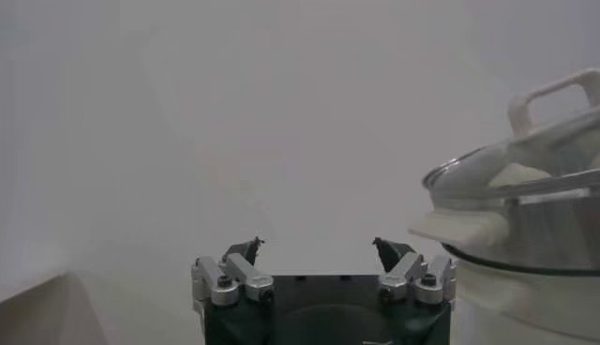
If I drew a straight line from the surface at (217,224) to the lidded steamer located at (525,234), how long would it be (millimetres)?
457 mm
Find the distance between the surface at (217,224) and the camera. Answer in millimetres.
554 mm
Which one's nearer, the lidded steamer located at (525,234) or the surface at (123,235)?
the lidded steamer located at (525,234)
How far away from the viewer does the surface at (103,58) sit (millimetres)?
516 mm
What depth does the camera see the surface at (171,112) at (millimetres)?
528 mm
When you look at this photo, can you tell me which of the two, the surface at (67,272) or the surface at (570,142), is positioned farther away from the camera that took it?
the surface at (67,272)
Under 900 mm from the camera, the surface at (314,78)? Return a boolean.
true
